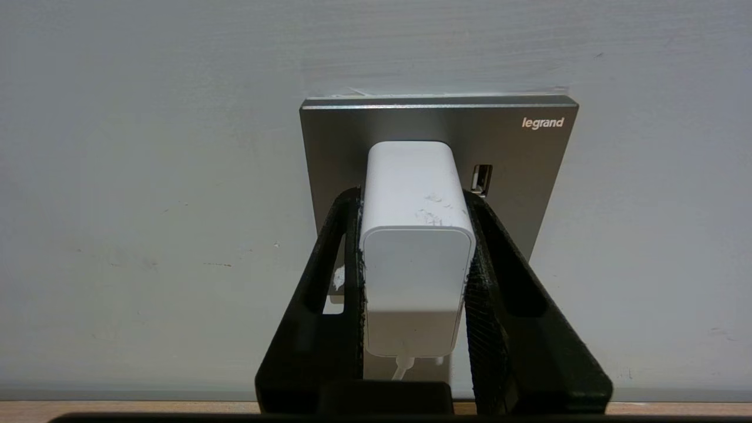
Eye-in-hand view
The longest side of the white adapter is approximately 7.2 cm.
The true width of the white adapter is 2.9 cm.
The camera sees the square grey metallic wall socket at a depth of 13.1 cm.
